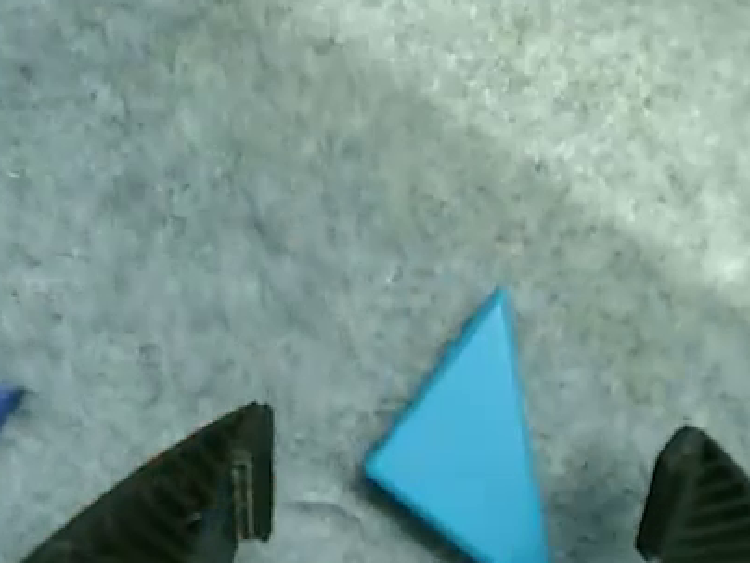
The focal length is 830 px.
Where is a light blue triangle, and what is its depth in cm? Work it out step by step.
Location: (474, 430)
Opposite edges: (365, 476), (532, 450)
Span in the image = sqrt((532 - 365)^2 + (476 - 450)^2) = 169 px
True span ≈ 2.5 cm
Depth = focal length * true span / span in the image = 830 * 2.5 / 169 = 12.3 cm
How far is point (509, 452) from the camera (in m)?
0.122
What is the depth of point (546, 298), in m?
0.136
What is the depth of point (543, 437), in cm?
13.1
